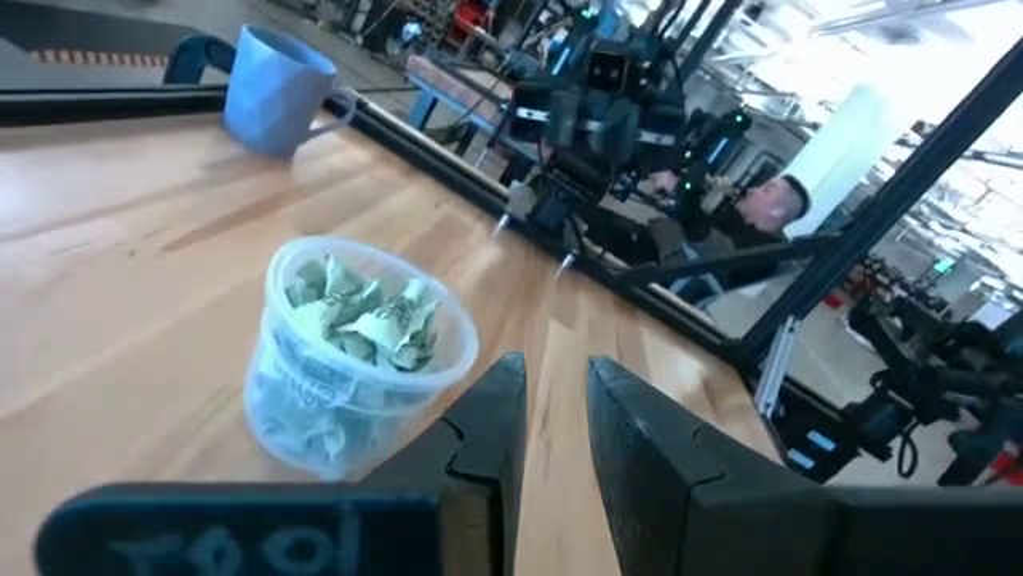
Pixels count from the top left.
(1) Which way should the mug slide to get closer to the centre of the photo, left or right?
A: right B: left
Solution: A: right
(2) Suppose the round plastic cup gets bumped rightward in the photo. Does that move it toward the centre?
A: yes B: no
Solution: A: yes
